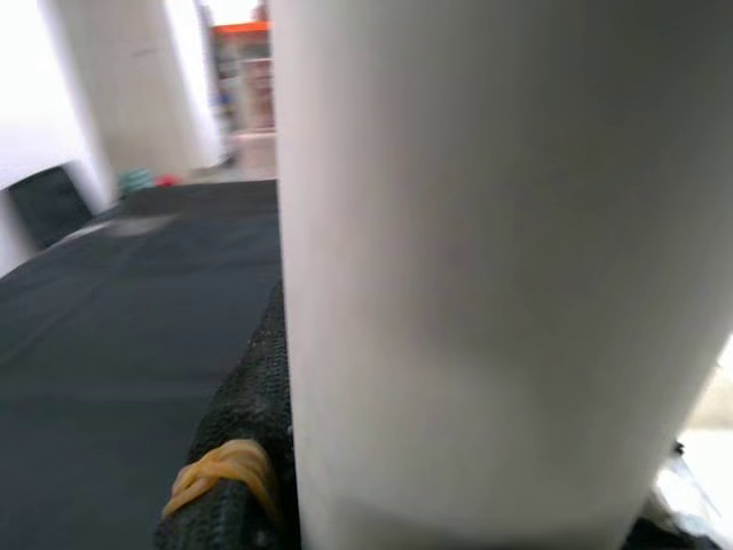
**The point at x=670, y=519 and the point at x=481, y=244: which is further from the camera?
Options: the point at x=481, y=244 | the point at x=670, y=519**
the point at x=670, y=519

**The point at x=643, y=131 and the point at x=459, y=520: which is further from the camera?
Options: the point at x=459, y=520 | the point at x=643, y=131**
the point at x=459, y=520

**Please verify whether the lens is less than 40 millimetres from the point at x=267, y=399.
Options: No | Yes**
No

**How far away from the viewer does the point at x=603, y=390 sit?
Options: 98 millimetres | 366 millimetres | 190 millimetres | 51 millimetres**
51 millimetres

**dist the point at x=267, y=399 to the point at x=643, y=131?
Options: 27 millimetres | 13 millimetres | 53 millimetres**
53 millimetres

**In this picture, how far from the camera is the point at x=368, y=207?
Options: 46 millimetres | 24 millimetres**
46 millimetres

